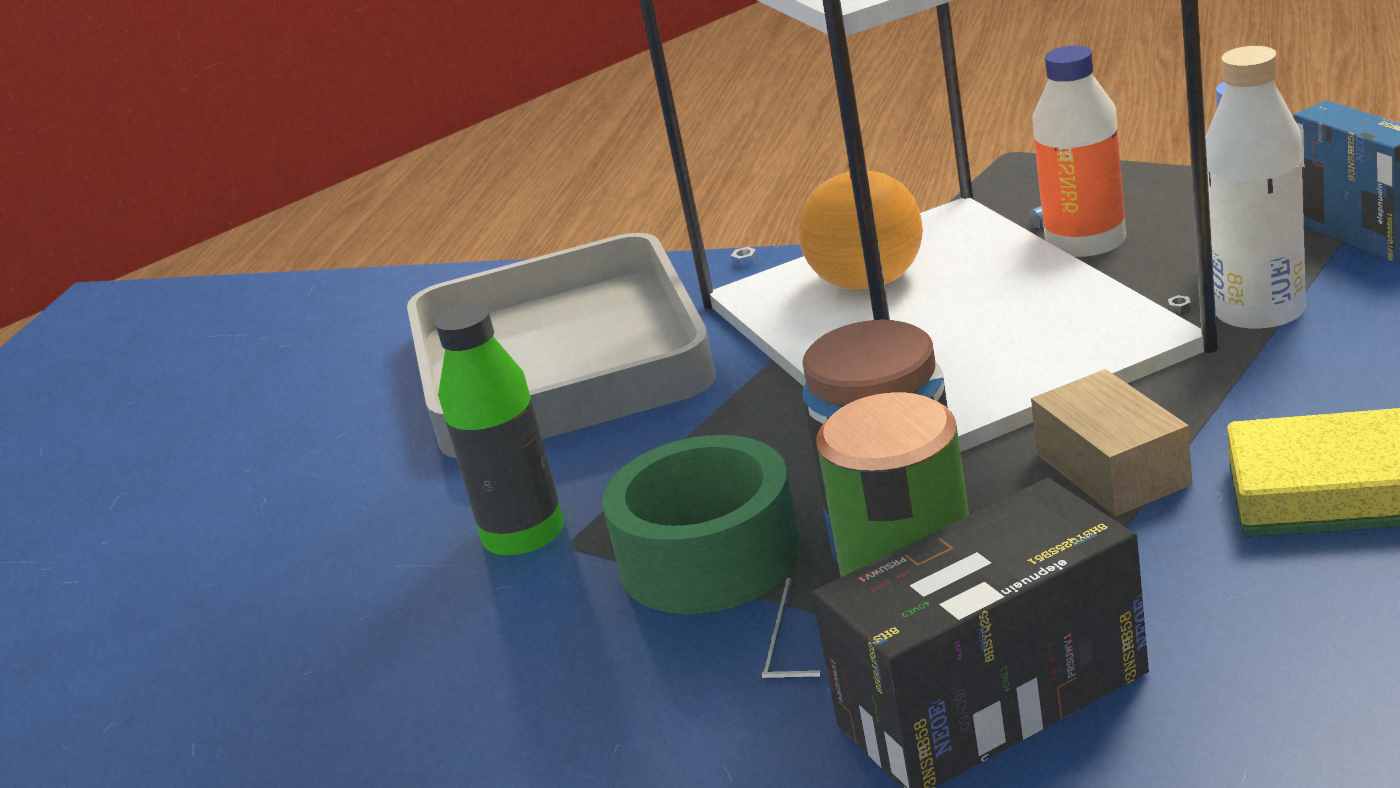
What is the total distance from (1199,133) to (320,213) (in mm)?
3339

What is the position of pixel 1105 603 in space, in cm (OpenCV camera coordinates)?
(18.3, 9.4, 81.9)

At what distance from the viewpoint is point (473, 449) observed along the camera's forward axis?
1010 millimetres

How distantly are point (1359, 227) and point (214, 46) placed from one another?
3290 mm

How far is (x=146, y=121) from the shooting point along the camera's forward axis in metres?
3.971

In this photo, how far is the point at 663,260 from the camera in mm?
1273

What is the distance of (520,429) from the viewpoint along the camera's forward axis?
101.1 centimetres

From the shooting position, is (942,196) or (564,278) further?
(942,196)

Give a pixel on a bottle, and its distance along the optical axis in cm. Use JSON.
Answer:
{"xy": [1078, 157], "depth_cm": 119.2}

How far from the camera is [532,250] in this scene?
373.8cm

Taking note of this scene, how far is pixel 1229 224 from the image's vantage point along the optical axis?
107.8 centimetres

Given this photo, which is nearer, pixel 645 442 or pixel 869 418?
pixel 869 418

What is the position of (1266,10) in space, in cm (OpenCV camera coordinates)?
(128.5, -87.0, 412.7)

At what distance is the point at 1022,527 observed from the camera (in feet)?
2.732

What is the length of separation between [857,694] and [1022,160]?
668mm

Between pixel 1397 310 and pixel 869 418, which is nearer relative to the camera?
pixel 869 418

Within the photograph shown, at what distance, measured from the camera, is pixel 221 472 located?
1.195 metres

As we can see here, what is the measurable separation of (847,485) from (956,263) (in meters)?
0.426
